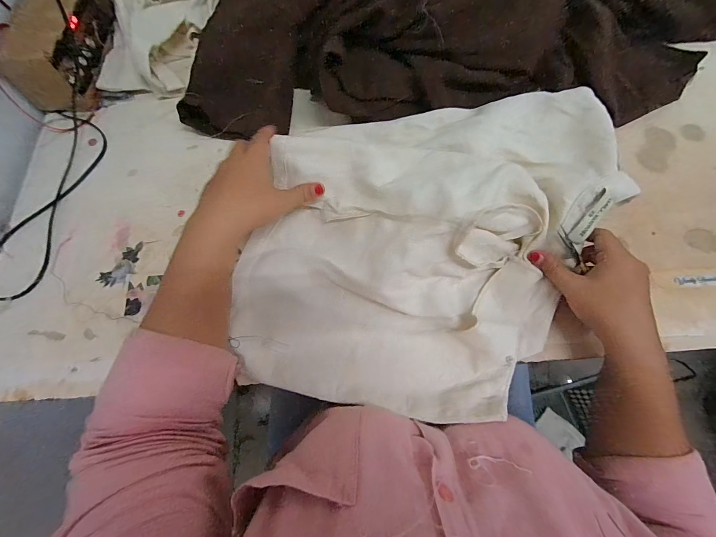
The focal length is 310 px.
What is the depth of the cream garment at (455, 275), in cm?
32.5
